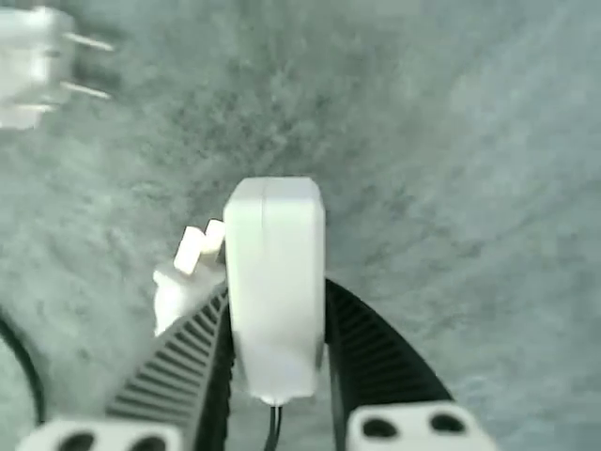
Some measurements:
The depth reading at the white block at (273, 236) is 4 inches.
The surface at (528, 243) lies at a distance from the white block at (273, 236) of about 4 inches.
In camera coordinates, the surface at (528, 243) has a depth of 6 inches.
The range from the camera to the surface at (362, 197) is 6 inches.
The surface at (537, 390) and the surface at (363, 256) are 3 inches apart.
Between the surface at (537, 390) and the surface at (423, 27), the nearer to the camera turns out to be the surface at (423, 27).
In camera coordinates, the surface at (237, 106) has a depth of 5 inches.
